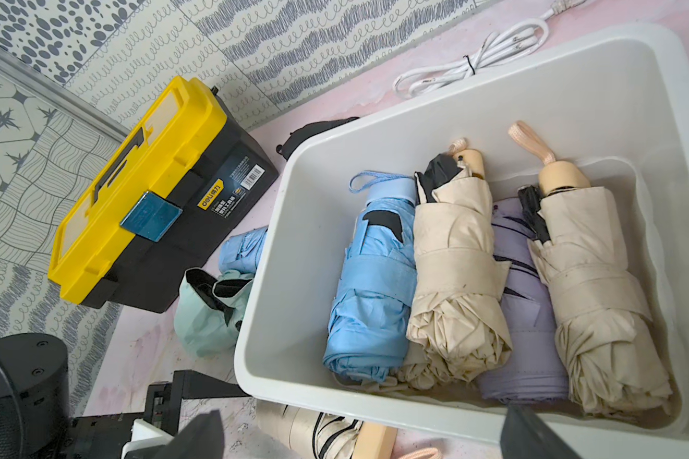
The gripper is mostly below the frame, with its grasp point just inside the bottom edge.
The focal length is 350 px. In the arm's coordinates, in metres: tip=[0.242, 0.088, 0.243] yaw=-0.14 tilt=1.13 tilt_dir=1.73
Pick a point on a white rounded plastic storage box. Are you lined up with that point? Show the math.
White rounded plastic storage box: at (604, 94)
Where the gripper would land if it went straight down: (466, 449)
Gap right in the picture ≈ 0.114 m
Gap up in the picture ≈ 0.186 m
Picture right, in the arm's axes = (cos(yaw), sin(yaw)) = (cos(-0.14), sin(-0.14)) = (0.990, -0.140)
Picture up, in the arm's axes = (-sin(yaw), cos(yaw)) = (0.140, 0.990)
Move = gap right × picture right + gap up × picture up = 0.114 × (0.990, -0.140) + 0.186 × (0.140, 0.990) = (0.139, 0.168) m
New position = tip + move = (0.242, 0.088) + (0.139, 0.168) = (0.381, 0.256) m
Length of the move = √(0.139² + 0.168²) = 0.218 m
Lined up (within 0.02 m)? 0.218 ≥ 0.02, so no
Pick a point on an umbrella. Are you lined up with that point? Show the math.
Umbrella: at (618, 378)
Where the gripper would land if it went straight down: (466, 449)
Gap right in the picture ≈ 0.070 m
Gap up in the picture ≈ 0.033 m
Picture right, in the arm's axes = (cos(yaw), sin(yaw)) = (cos(-0.14), sin(-0.14)) = (0.990, -0.140)
Picture up, in the arm's axes = (-sin(yaw), cos(yaw)) = (0.140, 0.990)
Move = gap right × picture right + gap up × picture up = 0.070 × (0.990, -0.140) + 0.033 × (0.140, 0.990) = (0.074, 0.023) m
New position = tip + move = (0.242, 0.088) + (0.074, 0.023) = (0.316, 0.111) m
Length of the move = √(0.074² + 0.023²) = 0.077 m
Lined up (within 0.02 m)? 0.077 ≥ 0.02, so no
